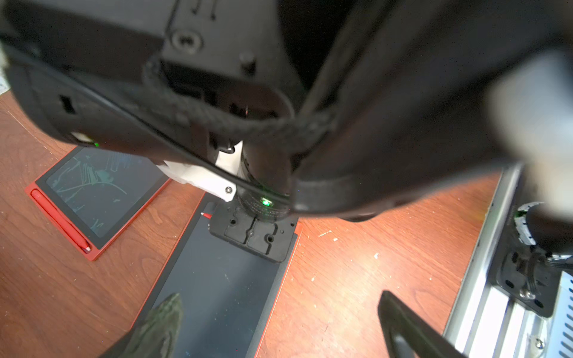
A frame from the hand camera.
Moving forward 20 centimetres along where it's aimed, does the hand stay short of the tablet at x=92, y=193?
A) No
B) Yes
A) No
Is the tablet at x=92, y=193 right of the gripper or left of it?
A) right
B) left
B) left
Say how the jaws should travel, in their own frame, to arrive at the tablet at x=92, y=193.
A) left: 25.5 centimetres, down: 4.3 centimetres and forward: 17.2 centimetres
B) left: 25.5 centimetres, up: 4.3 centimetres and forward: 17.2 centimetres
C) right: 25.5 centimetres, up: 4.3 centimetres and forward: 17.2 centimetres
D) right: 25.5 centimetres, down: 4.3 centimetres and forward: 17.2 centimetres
A) left: 25.5 centimetres, down: 4.3 centimetres and forward: 17.2 centimetres
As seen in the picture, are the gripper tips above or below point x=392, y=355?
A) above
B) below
A) above
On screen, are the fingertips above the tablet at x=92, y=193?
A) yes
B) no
B) no
